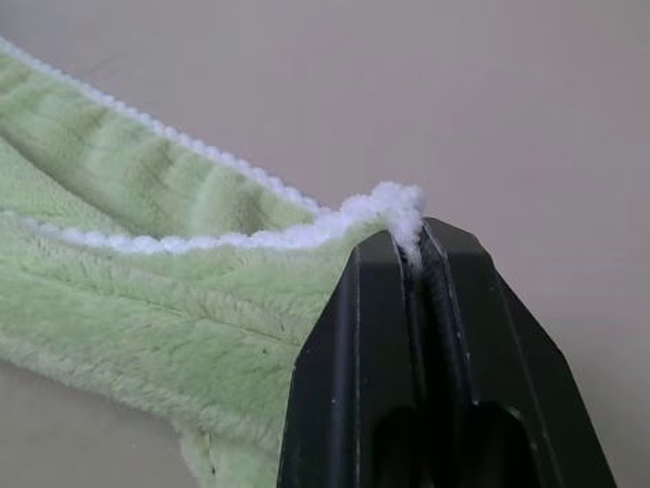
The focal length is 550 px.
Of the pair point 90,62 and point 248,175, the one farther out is point 90,62.
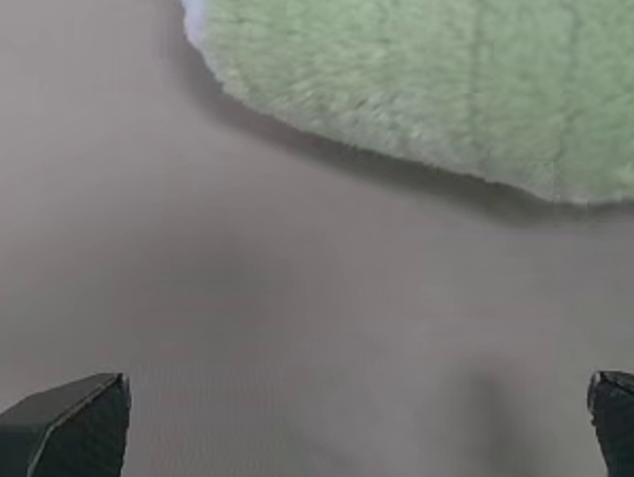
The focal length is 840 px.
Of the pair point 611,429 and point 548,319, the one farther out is point 548,319.
